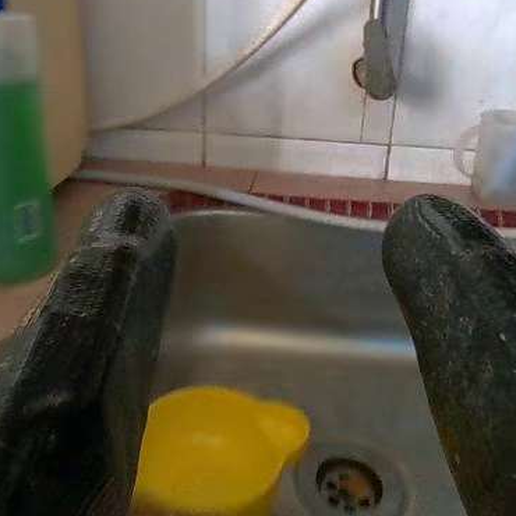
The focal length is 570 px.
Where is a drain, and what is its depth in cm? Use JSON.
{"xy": [343, 479], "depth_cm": 42.7}
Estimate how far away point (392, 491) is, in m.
0.418
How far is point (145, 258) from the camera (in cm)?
7.9
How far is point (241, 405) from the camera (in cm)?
41.6
